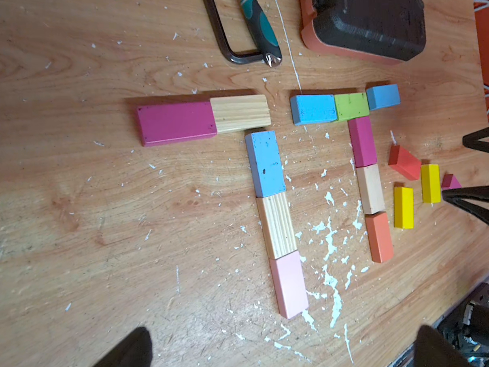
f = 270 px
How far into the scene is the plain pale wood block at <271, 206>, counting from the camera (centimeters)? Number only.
27.4

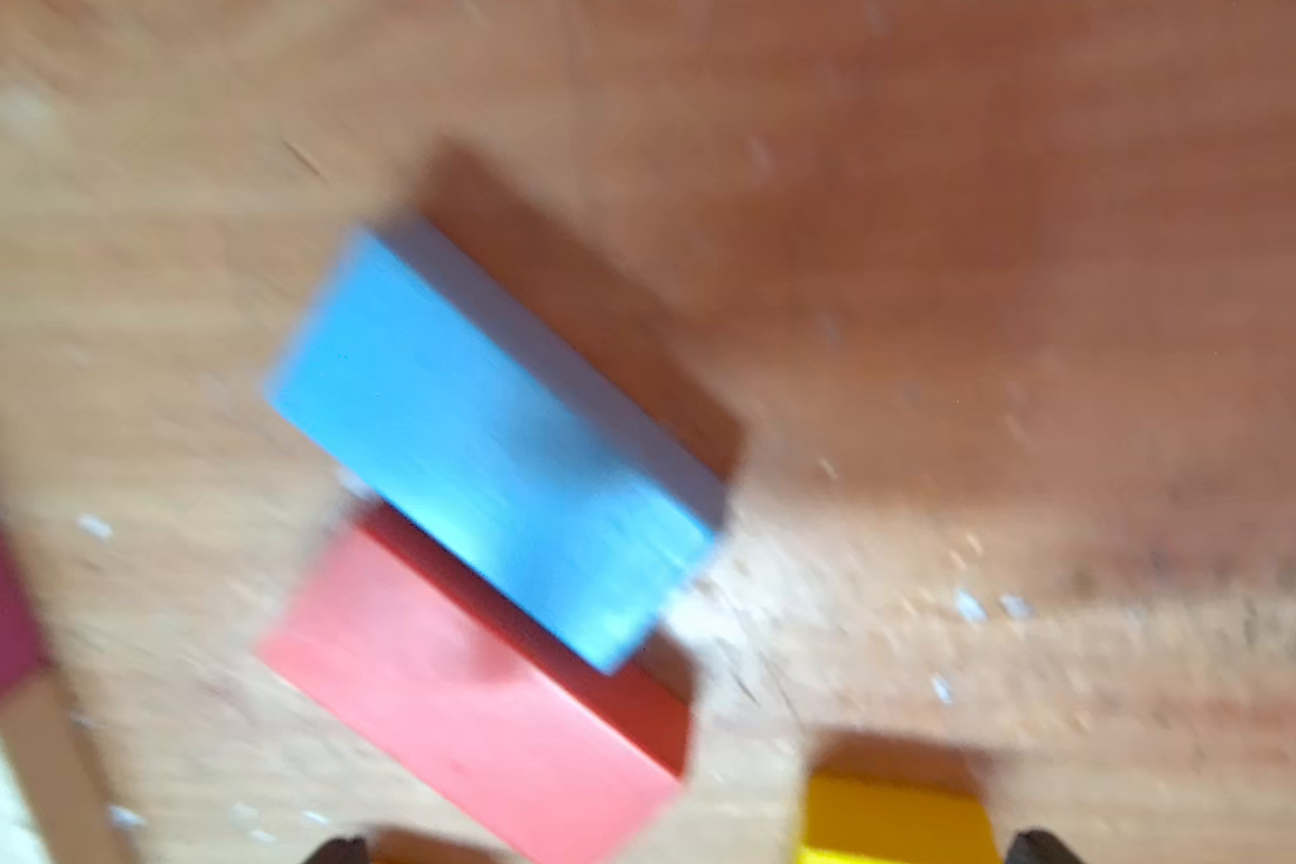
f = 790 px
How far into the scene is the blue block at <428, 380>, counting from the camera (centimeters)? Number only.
10.1

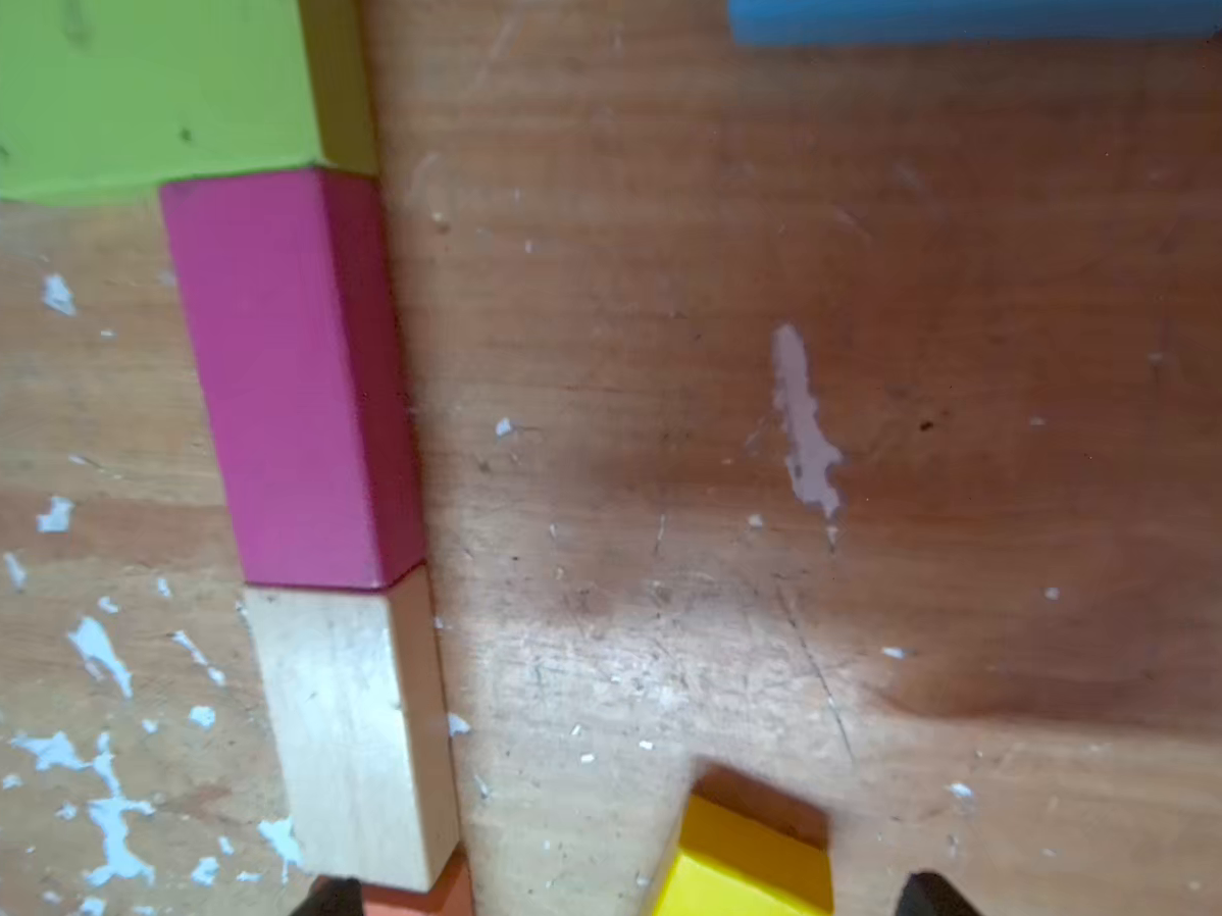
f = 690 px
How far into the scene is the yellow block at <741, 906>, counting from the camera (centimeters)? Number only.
12.1

